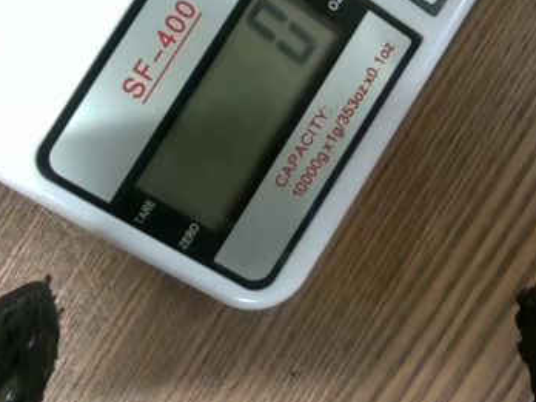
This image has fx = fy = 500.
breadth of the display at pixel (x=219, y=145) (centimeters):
2.1
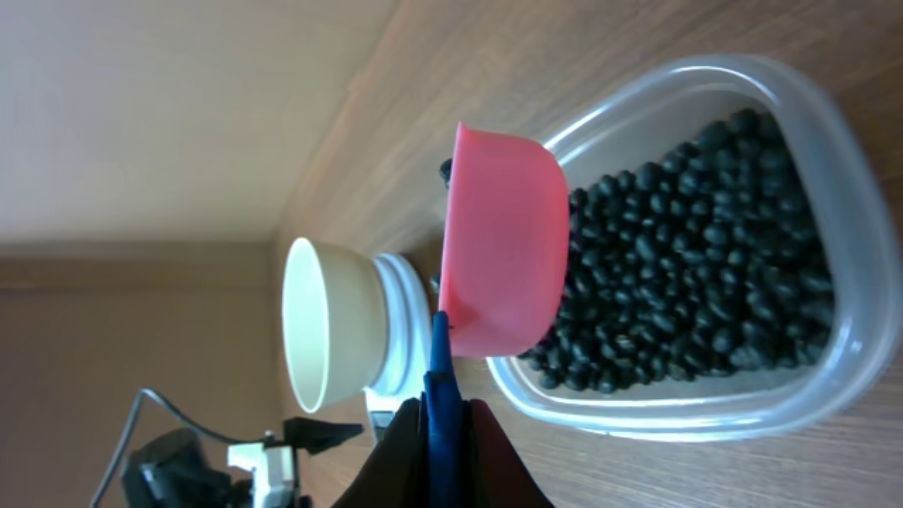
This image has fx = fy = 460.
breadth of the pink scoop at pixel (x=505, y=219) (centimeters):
3.7
